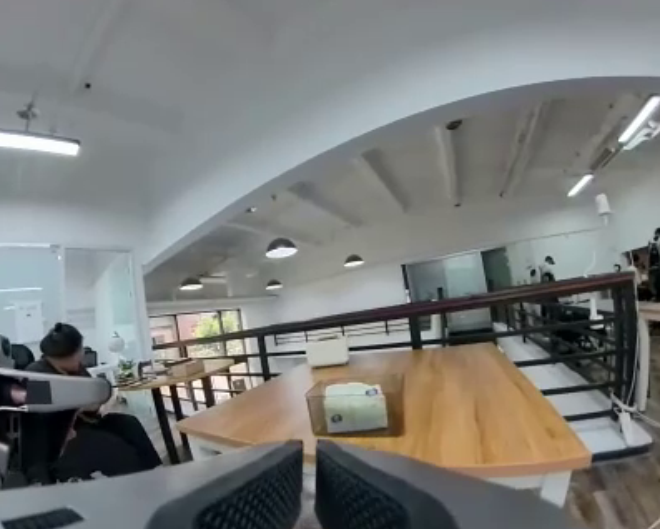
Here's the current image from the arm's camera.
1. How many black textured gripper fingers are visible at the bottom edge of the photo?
Two
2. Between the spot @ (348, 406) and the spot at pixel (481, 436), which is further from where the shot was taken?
the spot @ (348, 406)
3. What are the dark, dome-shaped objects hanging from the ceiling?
They are pendant lamps.
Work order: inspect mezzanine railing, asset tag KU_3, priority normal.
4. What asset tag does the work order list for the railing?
The work order lists asset tag KU_3.
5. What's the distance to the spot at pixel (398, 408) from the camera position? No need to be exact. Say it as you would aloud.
four hundred fifty-eight millimetres
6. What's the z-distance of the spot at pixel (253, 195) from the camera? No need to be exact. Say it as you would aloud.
two thousand two hundred sixty millimetres
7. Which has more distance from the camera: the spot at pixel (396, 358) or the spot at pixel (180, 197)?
the spot at pixel (180, 197)
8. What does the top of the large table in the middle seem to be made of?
It seems to be made of wood.
